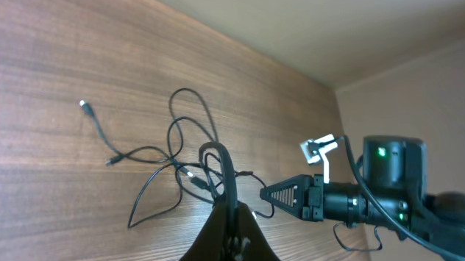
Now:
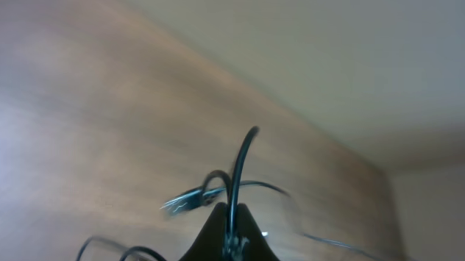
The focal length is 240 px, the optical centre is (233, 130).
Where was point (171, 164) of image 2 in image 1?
[47, 94]
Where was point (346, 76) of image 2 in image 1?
out of view
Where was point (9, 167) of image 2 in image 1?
out of view
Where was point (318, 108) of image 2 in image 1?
[244, 20]
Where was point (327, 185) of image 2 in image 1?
[264, 104]
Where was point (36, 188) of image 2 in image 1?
out of view
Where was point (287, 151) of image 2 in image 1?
[212, 72]
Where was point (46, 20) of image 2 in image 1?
out of view
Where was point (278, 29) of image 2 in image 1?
out of view
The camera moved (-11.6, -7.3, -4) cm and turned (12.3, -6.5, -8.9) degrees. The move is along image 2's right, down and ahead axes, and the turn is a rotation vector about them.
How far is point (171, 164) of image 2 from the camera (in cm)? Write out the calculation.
Match in image 1: (47, 94)
Lens distortion: small
Without the rotation = (47, 94) rotated by (-12.3, 6.5, 8.9) degrees = (93, 123)
Parallax in x = 93 − 171 = -78 px
Pixels from centre = 93 − 233 = -140 px
Depth = (focal length × move right − pixels from centre × move ahead) ÷ parallax = (240 × (-11.6) − (-140) × (-4)) ÷ (-78) = (-2784 − 560) ÷ (-78) = -3344 ÷ (-78) = 42.9 cm
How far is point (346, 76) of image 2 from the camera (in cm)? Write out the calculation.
Match in image 1: out of view, so can't triangulate
Depth ≈ 57.8 cm
